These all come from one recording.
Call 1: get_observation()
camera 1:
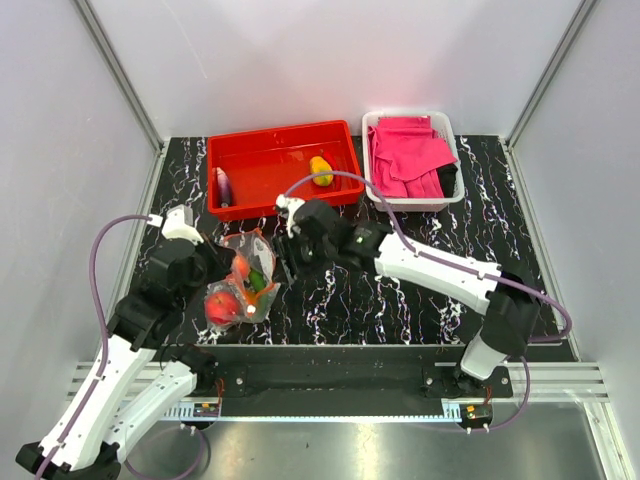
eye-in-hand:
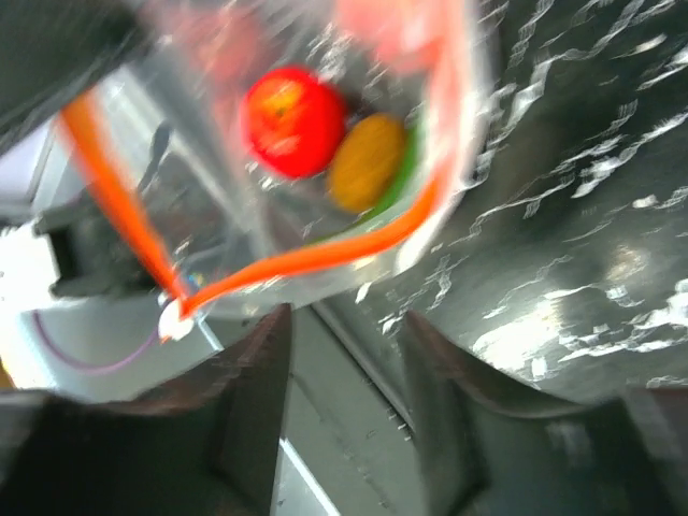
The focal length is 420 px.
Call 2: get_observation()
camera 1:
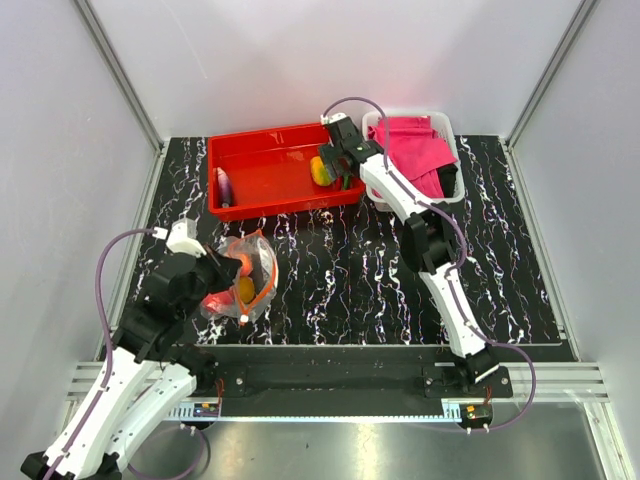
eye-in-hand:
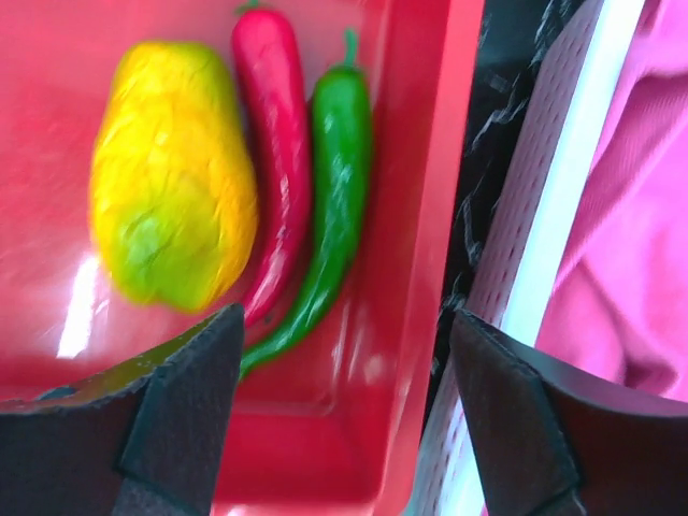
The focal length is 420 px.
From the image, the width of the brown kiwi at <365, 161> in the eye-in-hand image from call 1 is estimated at 44 mm.
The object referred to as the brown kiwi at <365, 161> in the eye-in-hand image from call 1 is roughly 72 mm long.
